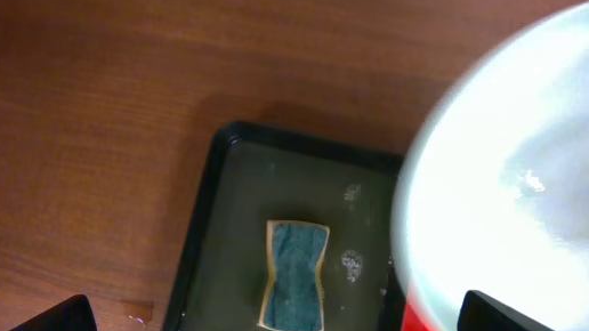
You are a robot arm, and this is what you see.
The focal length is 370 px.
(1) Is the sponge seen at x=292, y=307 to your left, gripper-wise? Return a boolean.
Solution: false
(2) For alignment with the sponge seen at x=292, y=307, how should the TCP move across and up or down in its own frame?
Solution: 0.012 meters to the right; 0.156 meters down
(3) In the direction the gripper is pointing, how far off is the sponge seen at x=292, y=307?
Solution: 0.159 meters
